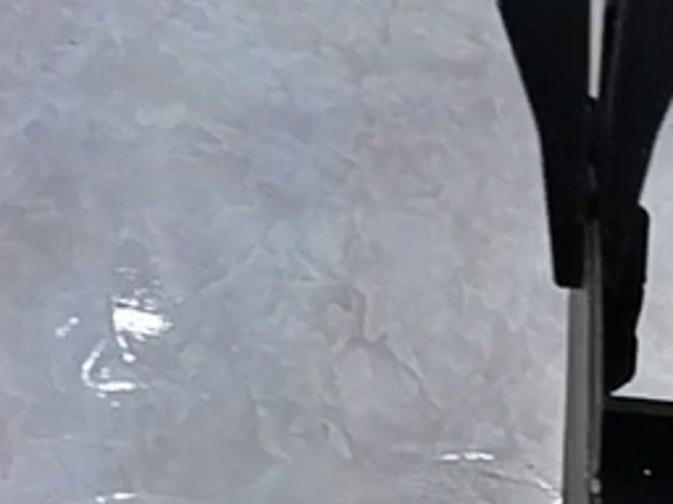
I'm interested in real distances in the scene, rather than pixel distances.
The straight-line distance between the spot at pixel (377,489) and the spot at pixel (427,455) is 0.027 m.
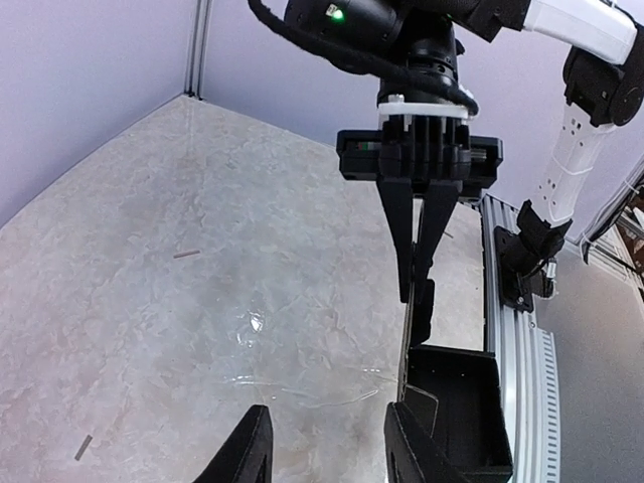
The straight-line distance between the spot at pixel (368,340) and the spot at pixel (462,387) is 0.159 m.
